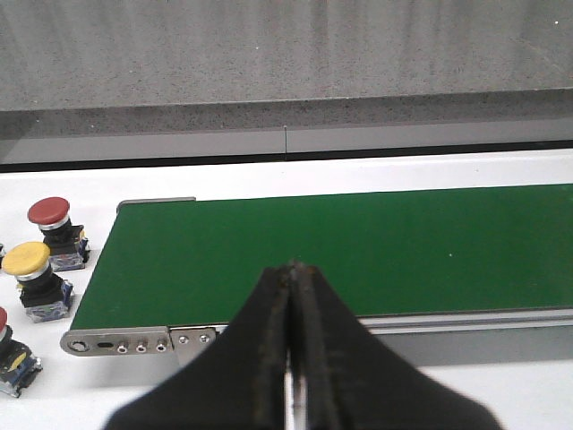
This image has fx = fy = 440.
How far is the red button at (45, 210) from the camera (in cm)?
41.7
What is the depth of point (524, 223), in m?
0.404
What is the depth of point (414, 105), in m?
0.572
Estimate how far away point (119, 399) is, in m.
0.361
